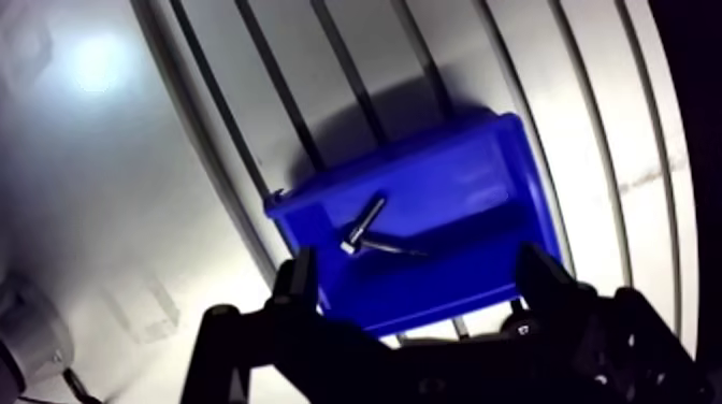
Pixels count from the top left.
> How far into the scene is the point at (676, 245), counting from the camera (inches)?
10.4 inches
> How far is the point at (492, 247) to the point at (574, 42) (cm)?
15.5 centimeters
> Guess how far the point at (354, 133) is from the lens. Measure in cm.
28.5 centimeters
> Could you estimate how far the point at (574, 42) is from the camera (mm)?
236 millimeters
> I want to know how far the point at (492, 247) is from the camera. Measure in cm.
26.2 centimeters
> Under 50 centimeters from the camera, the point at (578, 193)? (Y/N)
Y
